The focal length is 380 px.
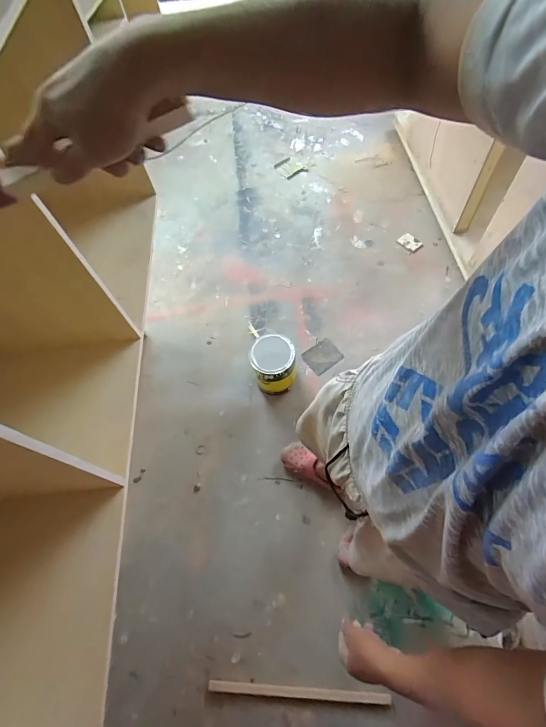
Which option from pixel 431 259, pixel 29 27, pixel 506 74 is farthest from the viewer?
pixel 431 259

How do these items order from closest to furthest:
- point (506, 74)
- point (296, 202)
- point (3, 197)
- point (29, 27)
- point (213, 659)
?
point (506, 74) < point (3, 197) < point (29, 27) < point (213, 659) < point (296, 202)

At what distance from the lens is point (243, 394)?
150.2 centimetres

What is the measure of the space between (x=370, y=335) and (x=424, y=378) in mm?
1283

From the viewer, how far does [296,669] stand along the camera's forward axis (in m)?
1.11

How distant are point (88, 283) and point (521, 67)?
3.288 ft

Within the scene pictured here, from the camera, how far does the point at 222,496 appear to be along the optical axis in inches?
53.16

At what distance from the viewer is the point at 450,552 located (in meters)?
0.32

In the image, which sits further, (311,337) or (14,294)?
(311,337)

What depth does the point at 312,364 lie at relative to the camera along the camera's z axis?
156.6 centimetres

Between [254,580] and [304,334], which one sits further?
[304,334]

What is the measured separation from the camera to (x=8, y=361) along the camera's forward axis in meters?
1.03

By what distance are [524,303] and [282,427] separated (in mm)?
1244

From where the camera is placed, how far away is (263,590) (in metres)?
1.22

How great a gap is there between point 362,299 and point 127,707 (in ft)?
5.40

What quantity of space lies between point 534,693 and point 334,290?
1526mm

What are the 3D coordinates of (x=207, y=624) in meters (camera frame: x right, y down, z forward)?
(-0.208, 0.825, 1.198)

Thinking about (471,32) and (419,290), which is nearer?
(471,32)

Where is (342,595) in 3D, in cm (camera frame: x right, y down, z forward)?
(21.8, 73.2, 119.7)

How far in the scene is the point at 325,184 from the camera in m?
2.02

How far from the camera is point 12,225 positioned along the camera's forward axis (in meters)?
0.86

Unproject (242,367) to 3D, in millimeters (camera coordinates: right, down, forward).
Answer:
(-127, 15, 1571)

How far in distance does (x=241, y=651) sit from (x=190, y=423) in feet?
2.46
